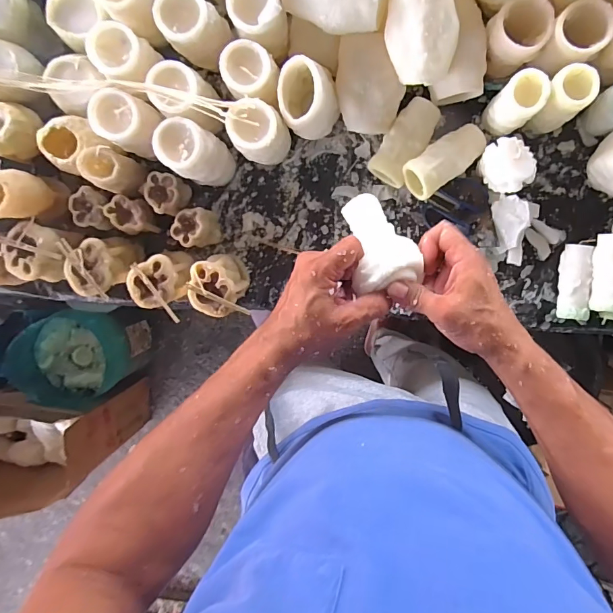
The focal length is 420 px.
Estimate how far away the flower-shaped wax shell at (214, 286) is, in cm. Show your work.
Edges: (219, 254), (219, 318)
Physical size ≈ 8.6 cm
Size in pixels = 318 - 254 = 64 px
Distance = focal length × physical size / size in pixels = 420 × 8.6 / 64 = 56.4 cm
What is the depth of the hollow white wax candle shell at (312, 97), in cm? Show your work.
Edges: (306, 56), (306, 139)
Physical size ≈ 10.5 cm
Size in pixels = 139 - 56 = 83 px
Distance = focal length × physical size / size in pixels = 420 × 10.5 / 83 = 53.1 cm
